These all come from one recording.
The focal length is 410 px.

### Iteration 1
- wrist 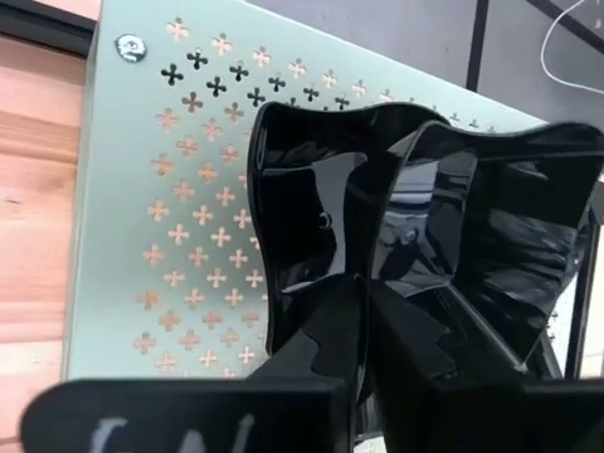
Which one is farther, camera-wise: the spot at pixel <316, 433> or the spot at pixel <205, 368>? the spot at pixel <205, 368>
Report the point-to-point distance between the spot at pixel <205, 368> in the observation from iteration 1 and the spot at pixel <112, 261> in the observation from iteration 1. 5 centimeters

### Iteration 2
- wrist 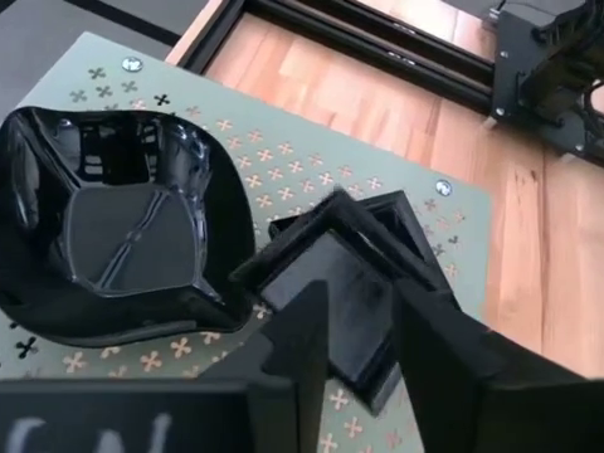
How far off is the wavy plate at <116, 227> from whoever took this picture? 16 centimeters

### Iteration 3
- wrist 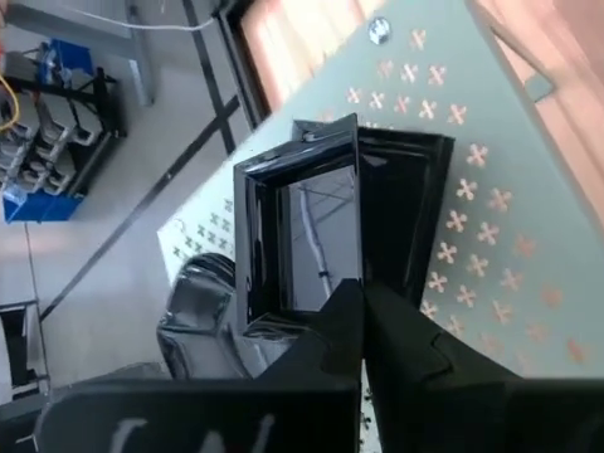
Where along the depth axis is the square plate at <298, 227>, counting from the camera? 14 centimeters

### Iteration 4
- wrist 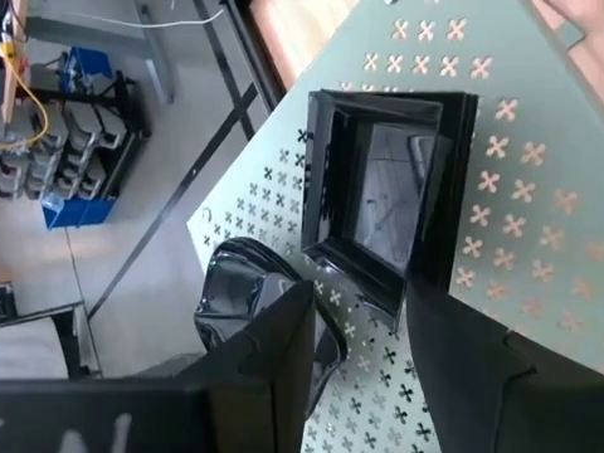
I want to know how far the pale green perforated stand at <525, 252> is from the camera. 12 centimeters
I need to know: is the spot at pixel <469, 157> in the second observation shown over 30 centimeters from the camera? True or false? true
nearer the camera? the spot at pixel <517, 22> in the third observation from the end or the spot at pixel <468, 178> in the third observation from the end the spot at pixel <468, 178> in the third observation from the end
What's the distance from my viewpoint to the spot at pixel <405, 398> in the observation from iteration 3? 7 centimeters
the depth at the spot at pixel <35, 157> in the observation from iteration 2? 16 centimeters
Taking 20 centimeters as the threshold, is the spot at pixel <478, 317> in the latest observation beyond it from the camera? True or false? false
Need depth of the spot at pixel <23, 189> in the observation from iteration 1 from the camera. 25 centimeters
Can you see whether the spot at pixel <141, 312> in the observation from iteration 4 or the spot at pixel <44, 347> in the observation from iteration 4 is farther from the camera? the spot at pixel <44, 347> in the observation from iteration 4
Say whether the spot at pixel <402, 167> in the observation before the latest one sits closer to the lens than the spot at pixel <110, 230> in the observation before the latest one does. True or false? true
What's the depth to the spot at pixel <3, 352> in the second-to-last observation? 400 centimeters
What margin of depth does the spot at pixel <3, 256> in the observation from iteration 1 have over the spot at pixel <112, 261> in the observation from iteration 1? 11 centimeters
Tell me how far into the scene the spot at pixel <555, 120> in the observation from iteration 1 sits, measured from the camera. 200 centimeters
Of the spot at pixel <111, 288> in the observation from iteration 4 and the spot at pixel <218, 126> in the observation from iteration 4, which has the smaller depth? the spot at pixel <218, 126> in the observation from iteration 4
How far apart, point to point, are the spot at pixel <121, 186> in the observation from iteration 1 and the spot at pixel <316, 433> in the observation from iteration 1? 13 centimeters
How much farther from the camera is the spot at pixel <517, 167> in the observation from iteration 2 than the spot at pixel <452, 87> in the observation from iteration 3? 32 centimeters
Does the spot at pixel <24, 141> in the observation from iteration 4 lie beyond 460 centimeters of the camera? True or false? false
